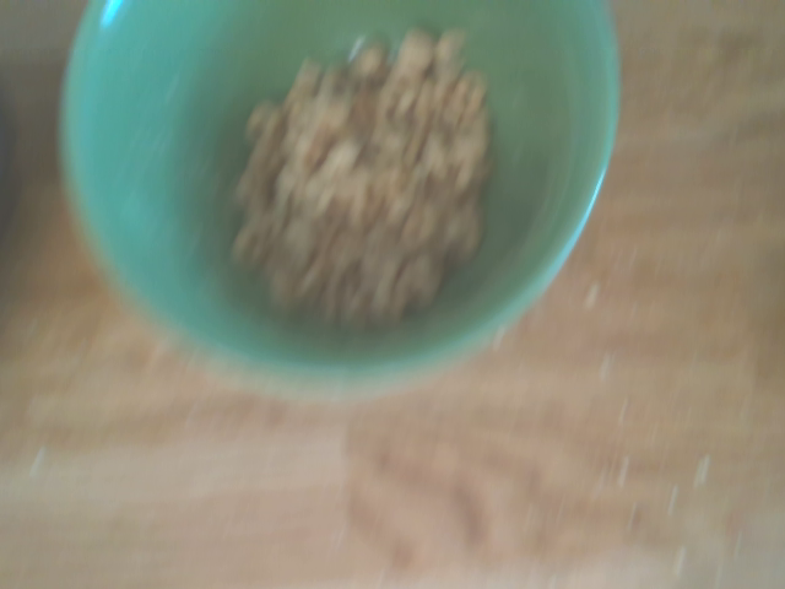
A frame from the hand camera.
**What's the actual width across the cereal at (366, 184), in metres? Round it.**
Best guess: 0.08 m.

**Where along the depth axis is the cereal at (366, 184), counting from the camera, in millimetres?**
The cereal at (366, 184) sits about 250 mm away.

